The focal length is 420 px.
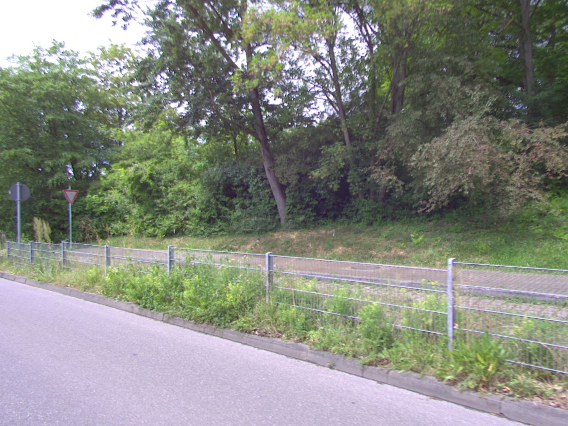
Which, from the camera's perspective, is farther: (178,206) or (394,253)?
(178,206)

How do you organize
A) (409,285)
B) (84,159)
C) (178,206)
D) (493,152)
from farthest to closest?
1. (84,159)
2. (178,206)
3. (493,152)
4. (409,285)

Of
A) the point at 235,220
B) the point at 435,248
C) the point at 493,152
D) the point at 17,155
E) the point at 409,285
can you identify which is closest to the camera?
the point at 409,285

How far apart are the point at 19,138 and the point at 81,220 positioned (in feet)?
28.2

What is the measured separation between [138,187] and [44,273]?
10.7 metres

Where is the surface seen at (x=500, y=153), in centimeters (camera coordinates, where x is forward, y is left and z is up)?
(1024, -551, 147)

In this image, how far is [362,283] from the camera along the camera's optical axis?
885 cm

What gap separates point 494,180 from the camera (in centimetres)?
1087

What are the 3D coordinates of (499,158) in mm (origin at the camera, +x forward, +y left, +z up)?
(10129, -5425, 1349)

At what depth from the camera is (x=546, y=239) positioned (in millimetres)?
10252

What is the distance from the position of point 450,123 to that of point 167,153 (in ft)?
50.6

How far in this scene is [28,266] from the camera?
1262 cm

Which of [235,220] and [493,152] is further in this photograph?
[235,220]

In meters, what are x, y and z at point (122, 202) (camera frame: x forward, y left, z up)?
(23.07, 8.59, 0.56)

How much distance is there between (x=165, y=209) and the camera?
21.1 metres

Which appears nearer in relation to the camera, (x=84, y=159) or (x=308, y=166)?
(x=308, y=166)

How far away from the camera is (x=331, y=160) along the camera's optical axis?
1454 cm

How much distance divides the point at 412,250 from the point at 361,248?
1717mm

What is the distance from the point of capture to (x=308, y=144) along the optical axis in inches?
573

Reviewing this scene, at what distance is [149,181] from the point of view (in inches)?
841

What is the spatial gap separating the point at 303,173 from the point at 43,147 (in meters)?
20.7

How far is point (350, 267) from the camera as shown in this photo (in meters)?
10.8

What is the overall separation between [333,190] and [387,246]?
13.3 feet
